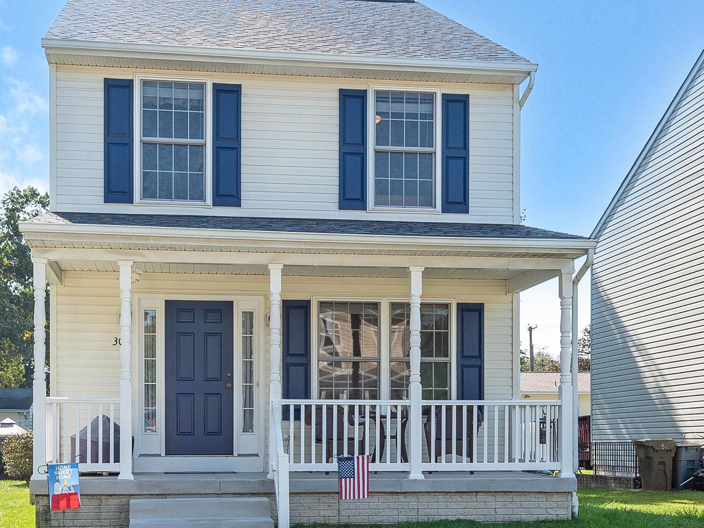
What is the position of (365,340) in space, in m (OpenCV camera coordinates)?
(0.16, 0.97, 11.59)

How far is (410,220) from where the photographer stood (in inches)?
450

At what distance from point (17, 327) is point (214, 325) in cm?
2404

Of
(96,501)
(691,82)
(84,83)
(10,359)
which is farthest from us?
(10,359)

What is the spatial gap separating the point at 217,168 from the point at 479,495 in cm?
489

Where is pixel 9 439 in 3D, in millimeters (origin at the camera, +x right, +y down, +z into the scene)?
(-7763, 3968, 20303)

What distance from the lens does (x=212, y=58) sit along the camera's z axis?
35.8 feet

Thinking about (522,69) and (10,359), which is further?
(10,359)

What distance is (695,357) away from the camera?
17.3 m

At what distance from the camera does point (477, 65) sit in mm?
11516

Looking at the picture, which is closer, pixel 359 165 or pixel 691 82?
pixel 359 165

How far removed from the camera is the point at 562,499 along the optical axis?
10.2 meters

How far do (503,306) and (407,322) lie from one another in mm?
1276

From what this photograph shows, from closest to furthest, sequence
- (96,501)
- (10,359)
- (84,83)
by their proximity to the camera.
(96,501), (84,83), (10,359)

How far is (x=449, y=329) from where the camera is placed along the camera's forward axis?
11.7 m

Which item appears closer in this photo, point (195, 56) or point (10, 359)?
point (195, 56)

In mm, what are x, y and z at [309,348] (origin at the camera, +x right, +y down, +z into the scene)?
(-536, 1052, 11362)

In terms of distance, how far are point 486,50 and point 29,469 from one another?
13828 millimetres

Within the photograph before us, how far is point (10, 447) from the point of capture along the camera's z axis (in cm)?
2009

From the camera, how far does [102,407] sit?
1044 cm

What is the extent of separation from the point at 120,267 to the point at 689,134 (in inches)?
492

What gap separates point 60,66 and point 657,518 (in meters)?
8.74

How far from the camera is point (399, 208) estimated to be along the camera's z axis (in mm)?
11423
